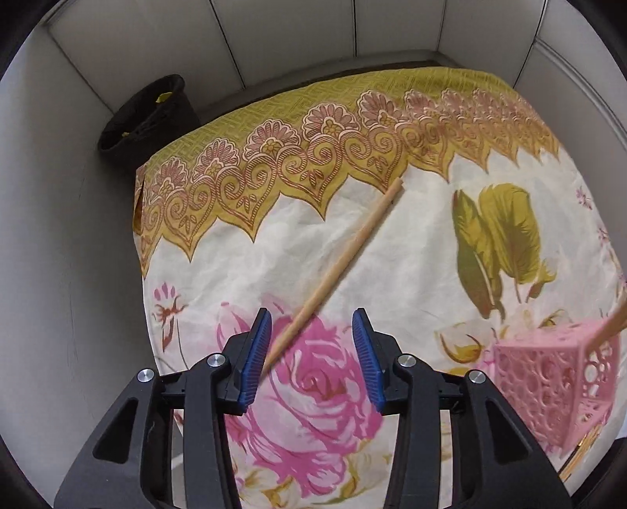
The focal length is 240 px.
Prompt: From this vantage point, how far off is the spot at pixel 250,216?
a: 99 millimeters
b: 196 millimeters
Response: b

Prompt: For this image, determine the depth of the spot at pixel 141,135.
a: 329 millimeters
b: 156 millimeters
Response: a

Prompt: Give me the range from the camera to the spot at pixel 286,309.
a: 87 millimeters
b: 172 millimeters
c: 341 millimeters
d: 673 millimeters
Response: b

Prompt: Please identify which of the spot at pixel 238,214 and the spot at pixel 246,58 is nearest the camera.
a: the spot at pixel 246,58
b: the spot at pixel 238,214
Response: b

Prompt: How far is the spot at pixel 244,233 from me, looking through this camera?
a: 192 millimeters
b: 47 millimeters
c: 95 millimeters
Response: a

Prompt: The spot at pixel 232,245 — depth?
a: 90 millimeters
b: 399 millimeters
c: 190 millimeters
d: 840 millimeters
Response: c

Prompt: In three-dimensional space, how far apart are the spot at pixel 238,214 and the spot at pixel 250,216 in millimeters?
Response: 12 millimeters

